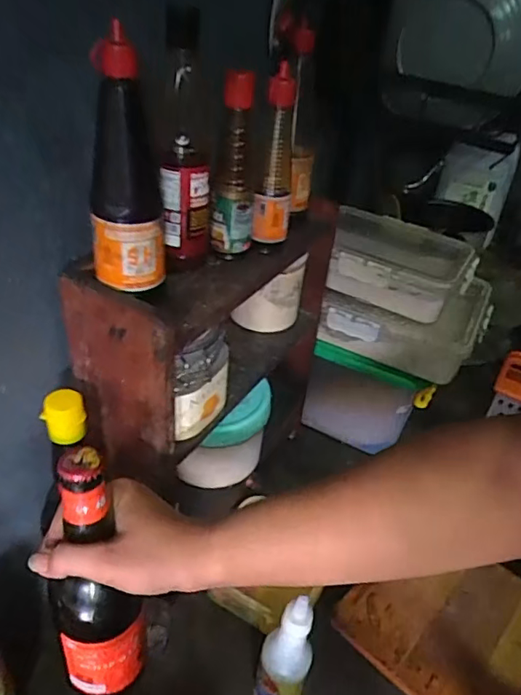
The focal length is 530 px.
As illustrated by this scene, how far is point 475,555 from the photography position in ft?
1.17

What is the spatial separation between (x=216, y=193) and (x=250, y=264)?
0.260 ft

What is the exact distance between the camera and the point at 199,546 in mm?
375

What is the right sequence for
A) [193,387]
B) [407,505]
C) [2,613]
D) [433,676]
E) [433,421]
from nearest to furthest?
1. [407,505]
2. [193,387]
3. [2,613]
4. [433,676]
5. [433,421]

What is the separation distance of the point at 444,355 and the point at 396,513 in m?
0.35

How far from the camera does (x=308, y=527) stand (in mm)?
364

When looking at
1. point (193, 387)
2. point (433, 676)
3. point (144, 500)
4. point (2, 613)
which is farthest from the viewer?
point (433, 676)

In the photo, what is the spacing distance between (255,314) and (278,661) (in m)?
0.36

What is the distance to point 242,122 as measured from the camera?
0.45 m

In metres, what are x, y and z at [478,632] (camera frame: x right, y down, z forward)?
(0.252, 0.329, 0.618)

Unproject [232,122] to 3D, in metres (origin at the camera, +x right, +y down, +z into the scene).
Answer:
(-0.024, -0.189, 0.449)

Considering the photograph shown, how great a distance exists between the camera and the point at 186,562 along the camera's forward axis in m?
0.37

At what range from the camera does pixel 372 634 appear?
59.8cm

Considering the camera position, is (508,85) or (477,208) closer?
(508,85)

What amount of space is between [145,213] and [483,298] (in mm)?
550

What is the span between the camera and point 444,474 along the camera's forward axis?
1.124 feet

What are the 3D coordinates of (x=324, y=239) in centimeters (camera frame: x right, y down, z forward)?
(7.8, -13.2, 65.1)

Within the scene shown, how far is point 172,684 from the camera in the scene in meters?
0.54

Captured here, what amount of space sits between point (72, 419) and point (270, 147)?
296 mm

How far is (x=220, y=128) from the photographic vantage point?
0.45m

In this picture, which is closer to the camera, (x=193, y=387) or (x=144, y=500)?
(x=144, y=500)

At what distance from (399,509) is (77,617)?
0.26 meters

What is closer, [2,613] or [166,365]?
[166,365]
